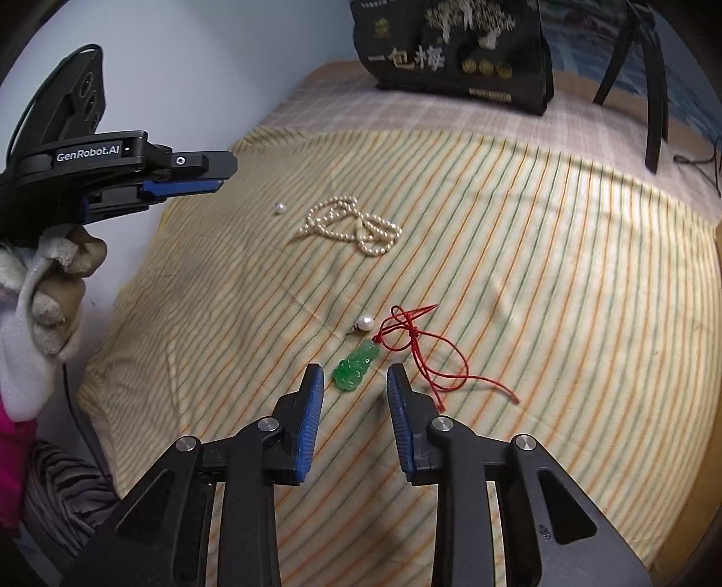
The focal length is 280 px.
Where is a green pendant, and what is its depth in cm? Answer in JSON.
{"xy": [349, 374], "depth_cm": 14.1}
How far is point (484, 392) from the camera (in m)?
0.11
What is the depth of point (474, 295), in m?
0.14
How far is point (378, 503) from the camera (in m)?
0.11
